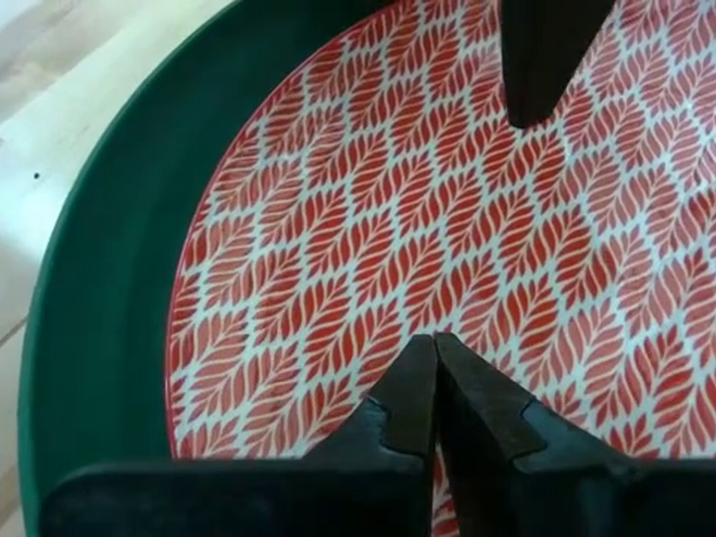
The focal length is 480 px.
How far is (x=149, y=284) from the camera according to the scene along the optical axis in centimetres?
13.7

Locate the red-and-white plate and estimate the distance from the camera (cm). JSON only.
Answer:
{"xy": [657, 284], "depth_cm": 11.4}

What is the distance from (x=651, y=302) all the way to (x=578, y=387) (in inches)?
1.13

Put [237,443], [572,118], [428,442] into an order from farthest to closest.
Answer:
[572,118] → [237,443] → [428,442]

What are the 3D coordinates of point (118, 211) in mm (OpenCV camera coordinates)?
(-66, -16, 139)

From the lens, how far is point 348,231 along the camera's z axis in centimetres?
13.8

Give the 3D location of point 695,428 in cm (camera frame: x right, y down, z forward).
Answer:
(7.3, 3.5, 9.9)

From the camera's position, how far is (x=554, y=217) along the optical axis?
127 millimetres

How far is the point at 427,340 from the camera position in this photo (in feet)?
0.332

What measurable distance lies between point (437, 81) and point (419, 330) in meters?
0.083

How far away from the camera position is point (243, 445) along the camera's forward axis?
0.384 ft

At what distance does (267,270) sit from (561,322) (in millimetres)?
79

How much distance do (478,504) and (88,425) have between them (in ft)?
0.297

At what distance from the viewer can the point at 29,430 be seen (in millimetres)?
108

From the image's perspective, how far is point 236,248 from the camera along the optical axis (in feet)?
0.463

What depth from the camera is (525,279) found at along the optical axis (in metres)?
0.121

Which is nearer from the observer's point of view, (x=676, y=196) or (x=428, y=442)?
(x=428, y=442)
